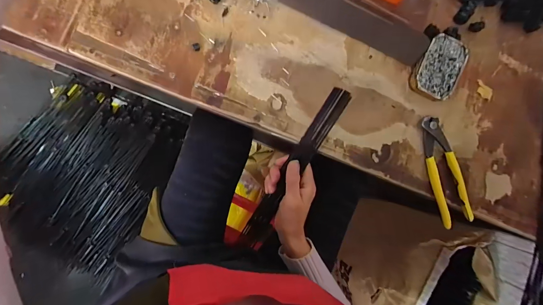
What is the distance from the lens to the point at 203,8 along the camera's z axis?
38.5 cm

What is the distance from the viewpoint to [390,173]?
420mm

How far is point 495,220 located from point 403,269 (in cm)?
22.4

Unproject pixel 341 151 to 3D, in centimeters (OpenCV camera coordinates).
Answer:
(10.0, -0.1, 41.0)

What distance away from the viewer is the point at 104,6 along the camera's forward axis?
369mm

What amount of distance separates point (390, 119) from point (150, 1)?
372 mm

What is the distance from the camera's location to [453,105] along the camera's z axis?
1.379ft

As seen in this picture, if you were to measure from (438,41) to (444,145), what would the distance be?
14.8cm

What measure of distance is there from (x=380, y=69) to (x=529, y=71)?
221mm

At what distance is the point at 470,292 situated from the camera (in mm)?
680

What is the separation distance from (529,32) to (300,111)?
36.7 cm

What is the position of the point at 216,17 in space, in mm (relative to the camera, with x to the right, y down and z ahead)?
(-74, -185, 387)

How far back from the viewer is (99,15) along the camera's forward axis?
14.54 inches

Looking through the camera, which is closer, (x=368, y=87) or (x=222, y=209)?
(x=368, y=87)

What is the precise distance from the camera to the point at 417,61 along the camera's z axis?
0.41m

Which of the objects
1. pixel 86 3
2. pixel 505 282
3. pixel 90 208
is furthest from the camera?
pixel 90 208

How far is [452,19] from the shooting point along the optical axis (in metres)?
0.41

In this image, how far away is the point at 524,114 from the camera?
17.68 inches

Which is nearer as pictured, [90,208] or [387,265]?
[387,265]

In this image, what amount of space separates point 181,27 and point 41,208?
36.49 inches

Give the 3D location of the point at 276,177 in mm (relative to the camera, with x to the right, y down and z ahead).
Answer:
(7, 37, 425)

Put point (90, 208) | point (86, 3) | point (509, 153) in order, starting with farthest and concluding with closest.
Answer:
1. point (90, 208)
2. point (509, 153)
3. point (86, 3)
